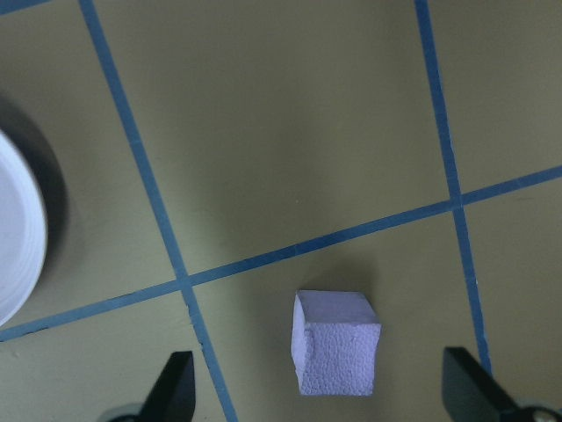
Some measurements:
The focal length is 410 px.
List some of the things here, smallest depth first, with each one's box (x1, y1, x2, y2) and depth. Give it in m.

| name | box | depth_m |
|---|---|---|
| purple foam block | [292, 290, 381, 396] | 0.294 |
| white plate | [0, 131, 47, 325] | 0.319 |

